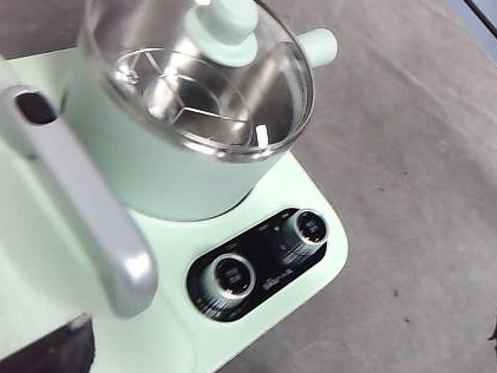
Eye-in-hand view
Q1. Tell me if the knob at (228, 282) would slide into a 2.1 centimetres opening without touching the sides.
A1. No

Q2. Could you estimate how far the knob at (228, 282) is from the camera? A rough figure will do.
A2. Approx. 35 centimetres

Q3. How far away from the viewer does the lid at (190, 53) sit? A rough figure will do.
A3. Approx. 35 centimetres

